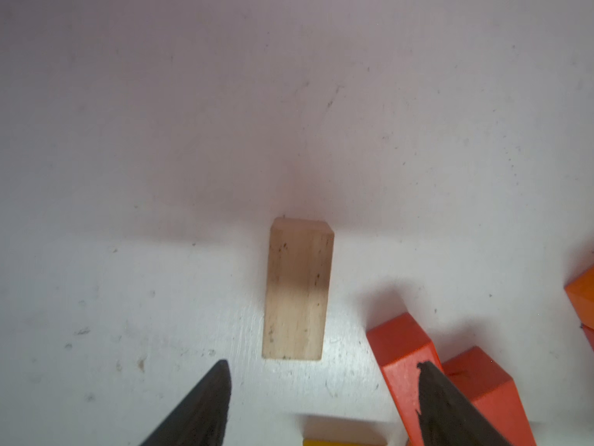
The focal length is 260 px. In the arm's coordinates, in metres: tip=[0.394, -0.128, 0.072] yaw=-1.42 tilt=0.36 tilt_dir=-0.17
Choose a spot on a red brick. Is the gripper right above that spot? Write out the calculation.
Red brick: pixel (402, 362)
Spot straight below the gripper: (313, 331)
Gap right in the image ≈ 0.045 m
Gap up in the image ≈ -0.018 m
Image right, in the arm's axes = (cos(yaw), sin(yaw)) = (cos(-1.42), sin(-1.42)) = (0.150, -0.989)
Image up, in the arm's axes = (-sin(yaw), cos(yaw)) = (0.989, 0.150)
Move = gap right × image right + gap up × image up = 0.045 × (0.150, -0.989) + (-0.018) × (0.989, 0.150) = (-0.011, -0.047) m
Goal = tip + move = (0.394, -0.128) + (-0.011, -0.047) = (0.383, -0.175) m
Distance to move = √((-0.011)² + (-0.047)²) = 0.048 m
Lined up (within 0.02 m)? 0.048 ≥ 0.02, so no
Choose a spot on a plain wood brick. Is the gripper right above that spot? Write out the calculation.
Plain wood brick: pixel (297, 288)
Spot straight below the gripper: (313, 331)
Gap right in the image ≈ -0.007 m
Gap up in the image ≈ 0.021 m
Image right, in the arm's axes = (cos(yaw), sin(yaw)) = (cos(-1.42), sin(-1.42)) = (0.150, -0.989)
Image up, in the arm's axes = (-sin(yaw), cos(yaw)) = (0.989, 0.150)
Move = gap right × image right + gap up × image up = -0.007 × (0.150, -0.989) + 0.021 × (0.989, 0.150) = (0.020, 0.010) m
Goal = tip + move = (0.394, -0.128) + (0.020, 0.010) = (0.414, -0.118) m
Distance to move = √(0.020² + 0.010²) = 0.022 m
Lined up (within 0.02 m)? 0.022 ≥ 0.02, so no
